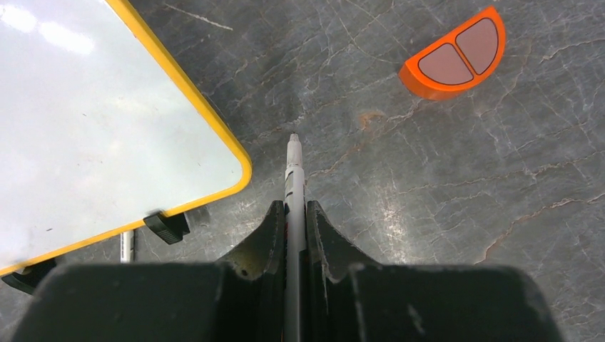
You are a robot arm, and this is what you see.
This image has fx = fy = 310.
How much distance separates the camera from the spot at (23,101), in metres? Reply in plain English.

The z-distance from the camera to the spot at (23,101) is 0.173 m.

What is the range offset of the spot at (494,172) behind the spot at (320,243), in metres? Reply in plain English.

From the viewpoint, the spot at (494,172) is farther than the spot at (320,243) by approximately 0.134 m.

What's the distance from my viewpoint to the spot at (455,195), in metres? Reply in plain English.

The distance between the lens and the spot at (455,195) is 0.229 m.

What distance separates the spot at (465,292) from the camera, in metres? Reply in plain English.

Relative to the camera, the spot at (465,292) sits at a depth of 0.032 m.

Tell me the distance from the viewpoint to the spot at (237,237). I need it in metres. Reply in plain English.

Along the camera's viewing axis, the spot at (237,237) is 0.259 m out.

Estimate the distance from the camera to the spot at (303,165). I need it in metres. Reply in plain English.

Measured from the camera, the spot at (303,165) is 0.248 m away.

